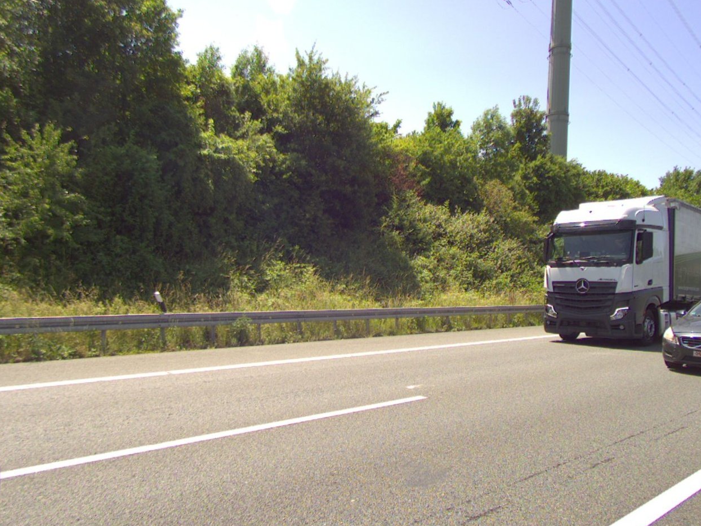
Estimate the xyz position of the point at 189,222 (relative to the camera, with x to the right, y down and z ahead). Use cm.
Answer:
(-567, -138, 1953)

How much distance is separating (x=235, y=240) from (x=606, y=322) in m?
12.4

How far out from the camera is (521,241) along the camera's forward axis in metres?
32.1

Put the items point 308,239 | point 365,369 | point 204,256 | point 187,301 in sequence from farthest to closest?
point 308,239 > point 204,256 > point 187,301 > point 365,369

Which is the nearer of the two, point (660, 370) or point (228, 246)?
point (660, 370)

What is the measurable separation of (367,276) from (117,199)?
10380 mm

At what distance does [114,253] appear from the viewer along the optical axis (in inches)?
639

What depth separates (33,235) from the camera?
14.5 meters

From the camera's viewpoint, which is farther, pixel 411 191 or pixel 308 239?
pixel 411 191

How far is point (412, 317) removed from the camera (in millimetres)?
18797

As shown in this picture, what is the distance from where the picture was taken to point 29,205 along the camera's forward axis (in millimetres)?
14555

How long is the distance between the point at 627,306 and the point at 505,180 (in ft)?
82.9

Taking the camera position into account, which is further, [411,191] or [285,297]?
[411,191]

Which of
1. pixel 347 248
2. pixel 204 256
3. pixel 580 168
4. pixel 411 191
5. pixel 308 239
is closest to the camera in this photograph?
pixel 204 256

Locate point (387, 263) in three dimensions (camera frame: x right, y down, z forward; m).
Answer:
(1.62, 0.01, 25.17)

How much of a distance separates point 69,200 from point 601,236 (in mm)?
15130

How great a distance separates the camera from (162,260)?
1756cm

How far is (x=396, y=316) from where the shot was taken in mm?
18051

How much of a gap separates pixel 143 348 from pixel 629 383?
9522mm

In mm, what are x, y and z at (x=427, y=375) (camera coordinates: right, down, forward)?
(1275, 1818, 9349)

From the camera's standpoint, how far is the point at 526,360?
11404mm

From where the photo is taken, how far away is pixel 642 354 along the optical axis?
12.6m

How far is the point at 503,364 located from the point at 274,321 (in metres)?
6.44
